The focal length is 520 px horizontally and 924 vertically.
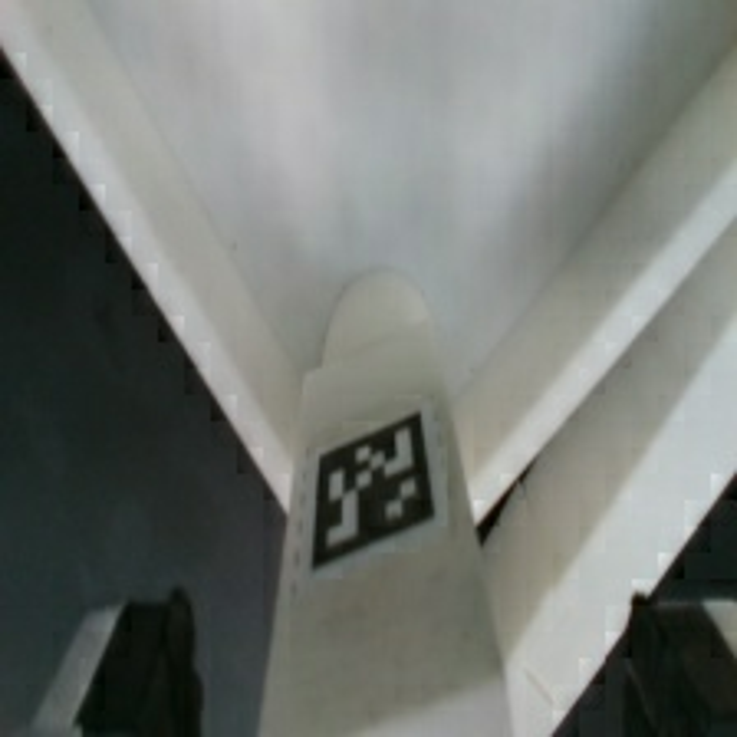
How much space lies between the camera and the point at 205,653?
172 millimetres

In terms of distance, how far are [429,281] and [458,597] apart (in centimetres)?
8.0

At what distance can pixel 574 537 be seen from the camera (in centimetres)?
13.8

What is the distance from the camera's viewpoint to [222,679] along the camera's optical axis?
0.575 feet

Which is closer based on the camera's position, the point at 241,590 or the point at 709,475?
the point at 709,475

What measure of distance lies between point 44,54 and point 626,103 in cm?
13.6

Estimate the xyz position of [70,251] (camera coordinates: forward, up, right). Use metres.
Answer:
(0.141, 0.017, -0.082)

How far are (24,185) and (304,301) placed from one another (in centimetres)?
7.4

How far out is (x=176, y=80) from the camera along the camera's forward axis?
131 mm

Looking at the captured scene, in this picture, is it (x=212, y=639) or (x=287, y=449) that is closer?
(x=287, y=449)

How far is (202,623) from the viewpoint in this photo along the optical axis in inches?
6.69

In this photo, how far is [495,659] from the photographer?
64mm

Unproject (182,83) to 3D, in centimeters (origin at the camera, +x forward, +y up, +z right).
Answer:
(13.1, 3.9, -4.8)

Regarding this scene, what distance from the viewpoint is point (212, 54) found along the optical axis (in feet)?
0.426

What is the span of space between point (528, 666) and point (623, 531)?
0.108 ft

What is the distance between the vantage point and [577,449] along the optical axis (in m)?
0.146

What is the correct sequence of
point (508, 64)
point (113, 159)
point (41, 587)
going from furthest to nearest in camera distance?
point (41, 587) > point (508, 64) > point (113, 159)

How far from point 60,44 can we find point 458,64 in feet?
0.300

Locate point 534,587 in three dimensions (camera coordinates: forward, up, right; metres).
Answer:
(0.144, -0.035, 0.044)

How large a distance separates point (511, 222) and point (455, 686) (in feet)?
0.308

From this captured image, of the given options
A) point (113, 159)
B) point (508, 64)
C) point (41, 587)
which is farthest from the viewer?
point (41, 587)

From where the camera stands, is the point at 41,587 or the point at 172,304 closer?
the point at 172,304

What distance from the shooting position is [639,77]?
0.441 feet
